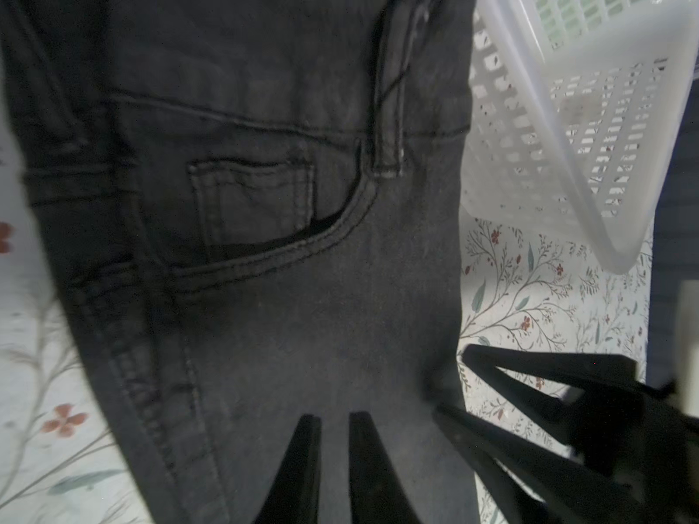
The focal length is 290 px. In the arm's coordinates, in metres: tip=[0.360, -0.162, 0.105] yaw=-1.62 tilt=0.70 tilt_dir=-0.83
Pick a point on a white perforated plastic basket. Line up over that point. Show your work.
White perforated plastic basket: pixel (580, 81)
Going straight down, the gripper lands at: (274, 374)
Offset right in the image ≈ 0.271 m
Offset up in the image ≈ 0.200 m
Image right, in the arm's axes = (cos(yaw), sin(yaw)) = (cos(-1.62), sin(-1.62)) = (-0.049, -0.999)
Image up, in the arm's axes = (-sin(yaw), cos(yaw)) = (0.999, -0.049)
Move = offset right × image right + offset up × image up = 0.271 × (-0.049, -0.999) + 0.200 × (0.999, -0.049) = (0.187, -0.281) m
Goal = tip + move = (0.360, -0.162) + (0.187, -0.281) = (0.547, -0.443) m
Length of the move = √(0.187² + (-0.281)²) = 0.338 m
Lined up to begin with (within 0.02 m)? 0.338 ≥ 0.02, so no
